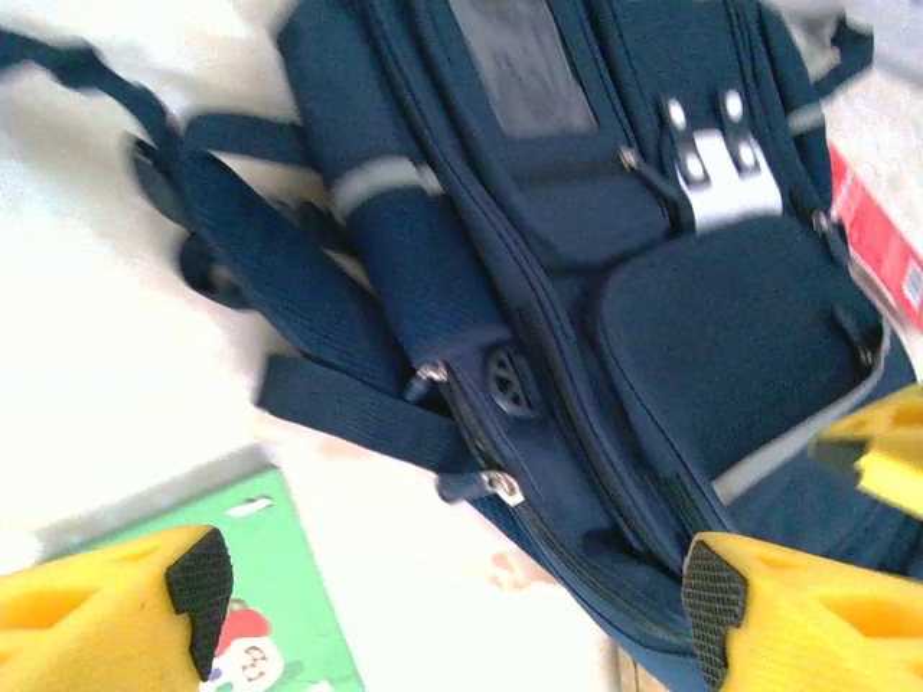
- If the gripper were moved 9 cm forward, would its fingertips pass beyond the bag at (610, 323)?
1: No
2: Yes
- 1
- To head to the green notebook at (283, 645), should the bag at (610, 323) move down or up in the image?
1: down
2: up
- 1
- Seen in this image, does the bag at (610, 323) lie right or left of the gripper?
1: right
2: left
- 1
